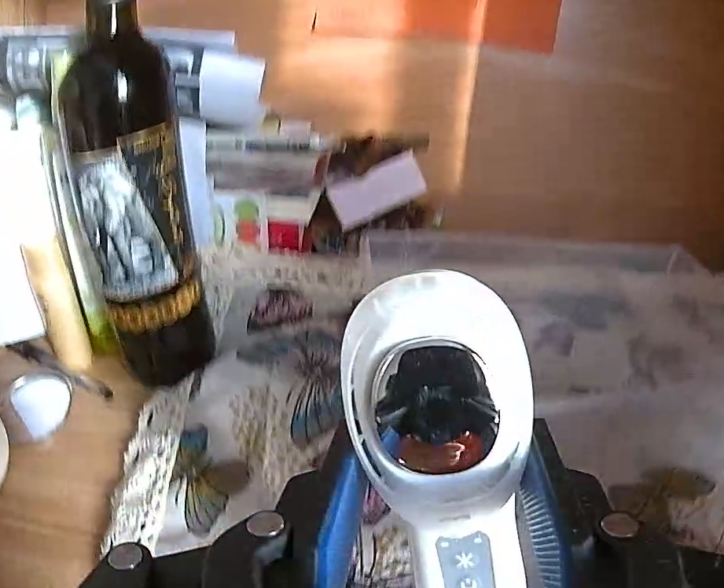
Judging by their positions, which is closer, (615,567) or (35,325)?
(615,567)

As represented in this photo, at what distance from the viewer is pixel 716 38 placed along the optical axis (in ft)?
1.088

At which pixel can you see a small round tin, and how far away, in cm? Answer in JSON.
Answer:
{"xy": [39, 405], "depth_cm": 27.4}

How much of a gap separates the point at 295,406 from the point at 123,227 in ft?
0.458

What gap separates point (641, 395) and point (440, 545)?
244 mm

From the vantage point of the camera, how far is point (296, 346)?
31.2cm

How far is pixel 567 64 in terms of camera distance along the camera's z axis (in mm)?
366

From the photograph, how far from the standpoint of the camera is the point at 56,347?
0.300 m

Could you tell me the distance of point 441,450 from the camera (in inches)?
4.17

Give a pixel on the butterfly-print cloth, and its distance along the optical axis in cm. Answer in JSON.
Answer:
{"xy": [680, 370], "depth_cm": 30.5}

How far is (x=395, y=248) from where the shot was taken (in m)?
0.315

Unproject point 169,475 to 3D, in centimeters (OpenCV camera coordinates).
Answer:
(-10.6, 9.4, 23.0)

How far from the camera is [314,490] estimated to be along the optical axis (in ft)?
0.301

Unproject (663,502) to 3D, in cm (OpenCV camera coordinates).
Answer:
(16.1, 11.6, 20.8)

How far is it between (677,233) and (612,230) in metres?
0.087

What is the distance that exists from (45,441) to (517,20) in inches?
18.54

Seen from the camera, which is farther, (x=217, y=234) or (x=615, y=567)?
(x=217, y=234)

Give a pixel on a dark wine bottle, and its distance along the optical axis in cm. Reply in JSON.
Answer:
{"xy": [137, 181], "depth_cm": 22.7}

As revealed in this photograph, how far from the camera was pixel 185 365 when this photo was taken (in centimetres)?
29.6

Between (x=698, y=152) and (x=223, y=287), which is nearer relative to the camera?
(x=223, y=287)
